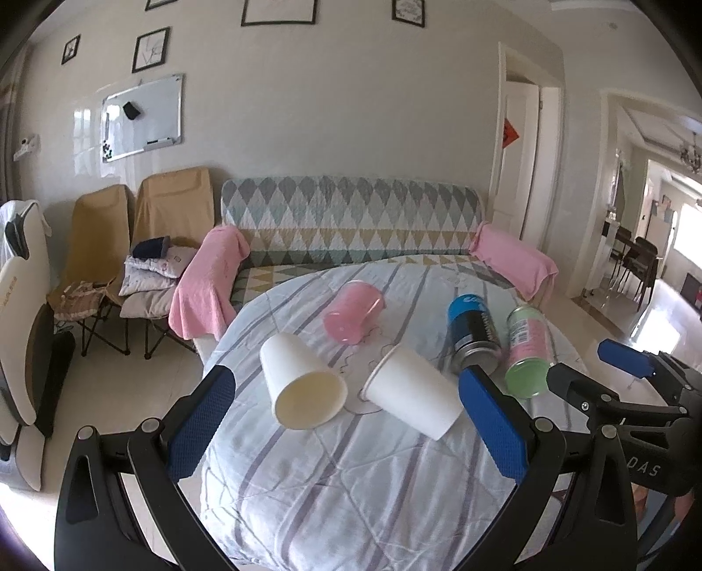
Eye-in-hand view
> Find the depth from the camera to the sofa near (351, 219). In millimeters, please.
1395 mm.
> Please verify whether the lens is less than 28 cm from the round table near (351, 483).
Yes.
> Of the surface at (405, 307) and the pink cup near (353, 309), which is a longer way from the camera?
The surface at (405, 307).
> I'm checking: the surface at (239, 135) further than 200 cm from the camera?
No.
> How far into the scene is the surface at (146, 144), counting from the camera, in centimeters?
106.8 cm.
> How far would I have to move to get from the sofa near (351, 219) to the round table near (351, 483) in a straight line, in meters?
1.321 m.
